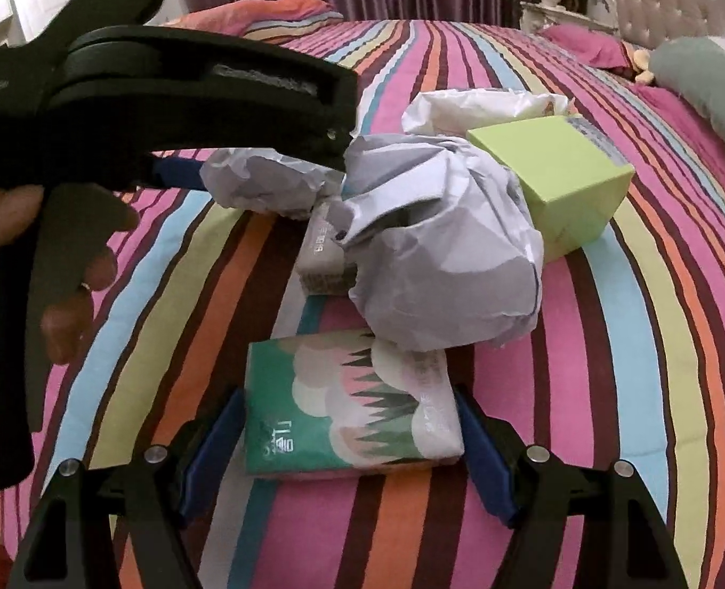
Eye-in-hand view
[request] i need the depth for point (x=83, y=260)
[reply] ~77 millimeters
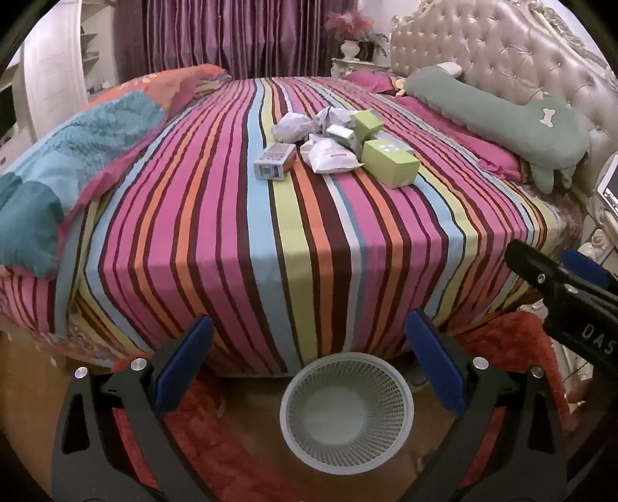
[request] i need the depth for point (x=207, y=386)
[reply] ~387 millimeters
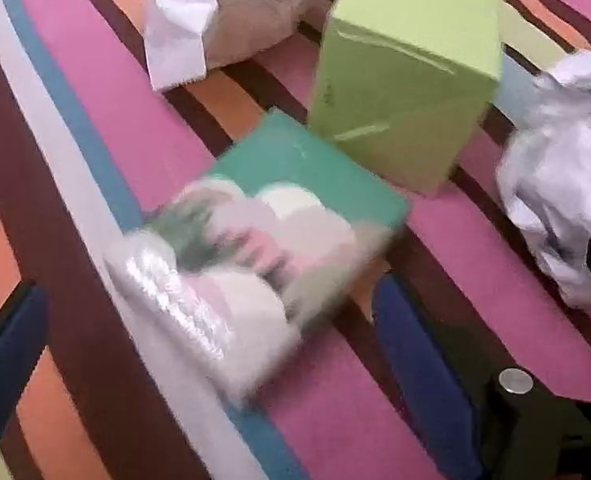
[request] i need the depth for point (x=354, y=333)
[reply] ~135 millimeters
